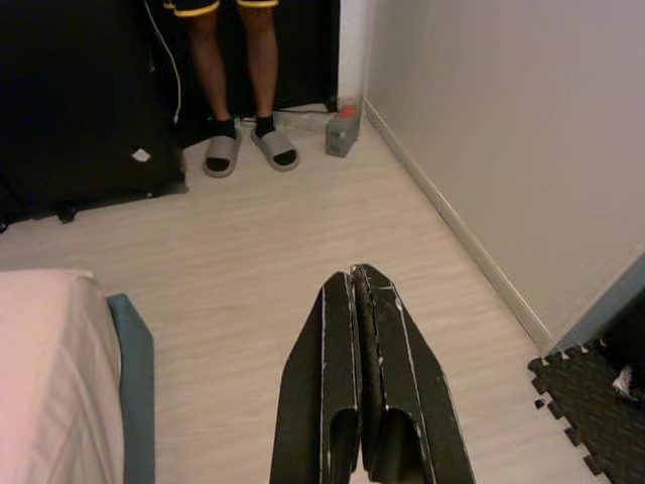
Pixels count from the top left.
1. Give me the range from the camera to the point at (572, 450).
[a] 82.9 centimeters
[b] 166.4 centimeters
a
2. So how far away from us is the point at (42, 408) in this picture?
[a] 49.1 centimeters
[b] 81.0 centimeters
a
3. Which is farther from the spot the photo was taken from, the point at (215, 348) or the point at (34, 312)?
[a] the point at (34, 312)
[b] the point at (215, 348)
b
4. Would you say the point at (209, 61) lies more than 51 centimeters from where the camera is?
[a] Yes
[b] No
a
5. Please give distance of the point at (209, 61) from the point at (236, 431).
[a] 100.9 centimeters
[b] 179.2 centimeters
a
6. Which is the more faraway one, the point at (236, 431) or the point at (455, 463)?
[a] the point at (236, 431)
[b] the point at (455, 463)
a
